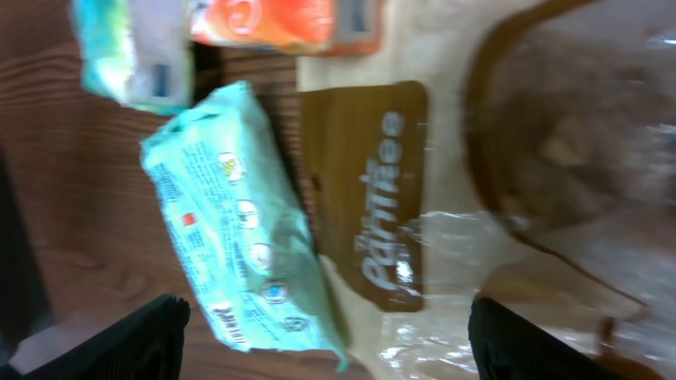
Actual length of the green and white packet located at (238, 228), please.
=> 112 millimetres
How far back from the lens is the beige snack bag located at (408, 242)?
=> 98 millimetres
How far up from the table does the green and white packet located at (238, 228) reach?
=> 28 millimetres
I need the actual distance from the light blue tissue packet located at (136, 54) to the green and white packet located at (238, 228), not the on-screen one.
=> 76 millimetres
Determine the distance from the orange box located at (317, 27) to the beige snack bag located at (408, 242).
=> 63 millimetres
